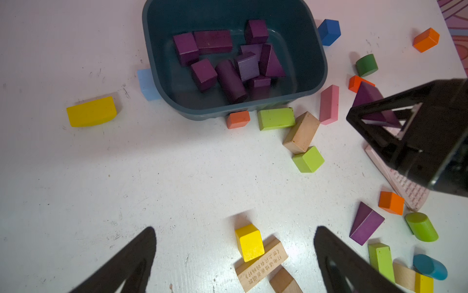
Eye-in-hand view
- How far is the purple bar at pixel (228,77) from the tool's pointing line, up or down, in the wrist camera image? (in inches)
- Up 2.4 in
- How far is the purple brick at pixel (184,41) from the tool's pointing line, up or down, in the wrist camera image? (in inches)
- Up 4.1 in
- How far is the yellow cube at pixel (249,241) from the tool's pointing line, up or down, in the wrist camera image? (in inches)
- Down 4.5 in
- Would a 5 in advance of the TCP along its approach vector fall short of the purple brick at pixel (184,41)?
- Yes
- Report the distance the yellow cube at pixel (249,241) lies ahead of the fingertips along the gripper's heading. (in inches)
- 2.9 in
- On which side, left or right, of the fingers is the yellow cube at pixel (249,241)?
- Right
